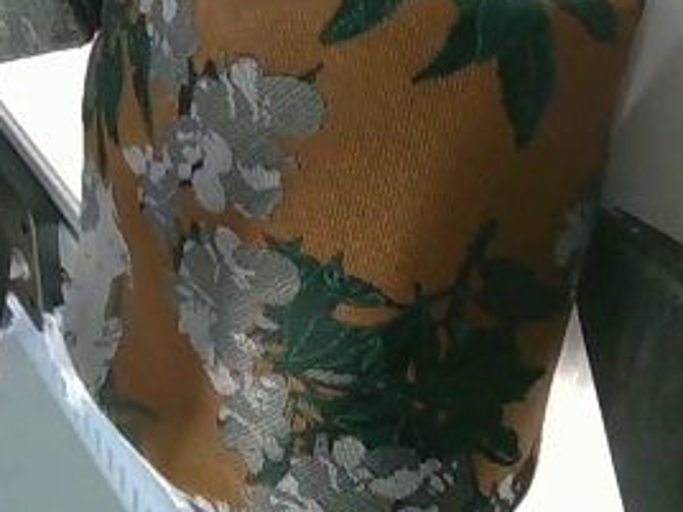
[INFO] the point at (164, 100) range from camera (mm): 122
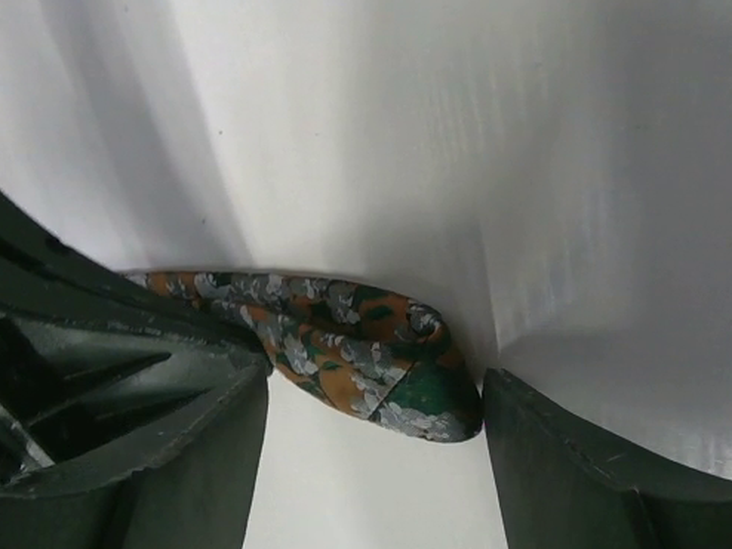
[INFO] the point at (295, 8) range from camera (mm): 168
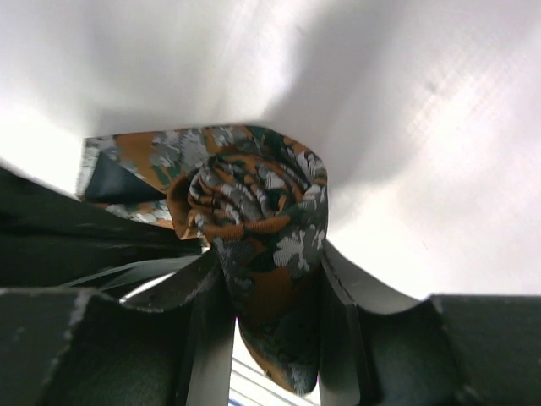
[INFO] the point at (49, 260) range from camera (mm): 107
